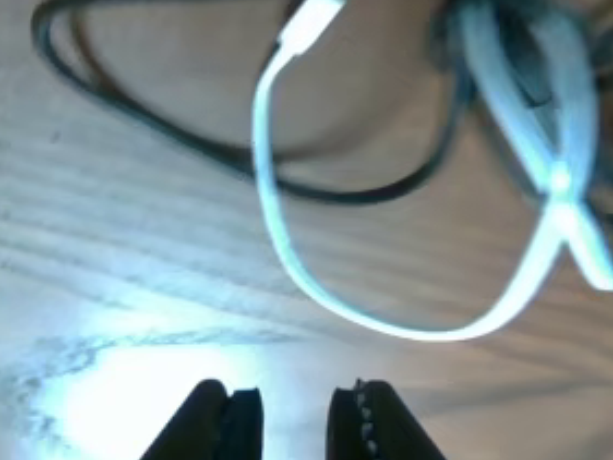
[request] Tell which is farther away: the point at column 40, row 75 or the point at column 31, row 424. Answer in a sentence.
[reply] The point at column 31, row 424 is further away.
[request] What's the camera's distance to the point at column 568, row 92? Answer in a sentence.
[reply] I'd say 207 millimetres.
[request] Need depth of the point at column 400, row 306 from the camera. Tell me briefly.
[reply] 253 millimetres, roughly.
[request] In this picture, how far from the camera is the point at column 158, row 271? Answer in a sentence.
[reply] The point at column 158, row 271 sits about 232 millimetres away.
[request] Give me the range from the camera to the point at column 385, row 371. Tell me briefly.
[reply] Roughly 260 millimetres.
